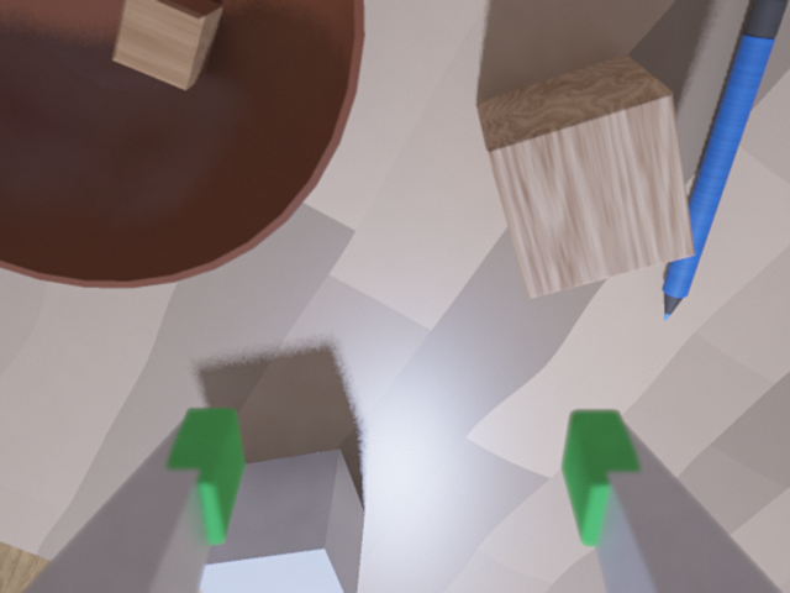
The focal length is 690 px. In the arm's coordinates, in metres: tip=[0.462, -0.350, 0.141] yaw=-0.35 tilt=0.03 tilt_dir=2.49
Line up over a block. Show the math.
Block: at (168, 38)
Where the gripper would land: (417, 120)
Offset right in the image ≈ -0.086 m
Offset up in the image ≈ 0.037 m
Image right, in the arm's axes = (cos(yaw), sin(yaw)) = (cos(-0.35), sin(-0.35)) = (0.939, -0.343)
Image up, in the arm's axes = (-sin(yaw), cos(yaw)) = (0.343, 0.939)
Move = offset right × image right + offset up × image up = -0.086 × (0.939, -0.343) + 0.037 × (0.343, 0.939) = (-0.068, 0.064) m
Goal = tip + move = (0.462, -0.350) + (-0.068, 0.064) = (0.394, -0.286) m
Length of the move = √((-0.068)² + 0.064²) = 0.093 m
Lined up before the move (within 0.02 m)? 0.093 ≥ 0.02, so no
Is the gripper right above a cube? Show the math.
Cube: at (589, 174)
Where the gripper would land: (417, 120)
Offset right in the image ≈ 0.057 m
Offset up in the image ≈ -0.001 m
Image right, in the arm's axes = (cos(yaw), sin(yaw)) = (cos(-0.35), sin(-0.35)) = (0.939, -0.343)
Image up, in the arm's axes = (-sin(yaw), cos(yaw)) = (0.343, 0.939)
Move = offset right × image right + offset up × image up = 0.057 × (0.939, -0.343) + (-0.001) × (0.343, 0.939) = (0.053, -0.020) m
Goal = tip + move = (0.462, -0.350) + (0.053, -0.020) = (0.515, -0.370) m
Length of the move = √(0.053² + (-0.020)²) = 0.057 m
Lined up (within 0.02 m)? 0.057 ≥ 0.02, so no
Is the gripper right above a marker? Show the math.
Marker: at (725, 140)
Where the gripper would land: (417, 120)
Offset right in the image ≈ 0.119 m
Offset up in the image ≈ -0.003 m
Image right, in the arm's axes = (cos(yaw), sin(yaw)) = (cos(-0.35), sin(-0.35)) = (0.939, -0.343)
Image up, in the arm's axes = (-sin(yaw), cos(yaw)) = (0.343, 0.939)
Move = offset right × image right + offset up × image up = 0.119 × (0.939, -0.343) + (-0.003) × (0.343, 0.939) = (0.111, -0.044) m
Goal = tip + move = (0.462, -0.350) + (0.111, -0.044) = (0.573, -0.394) m
Length of the move = √(0.111² + (-0.044)²) = 0.119 m
Lined up (within 0.02 m)? 0.119 ≥ 0.02, so no
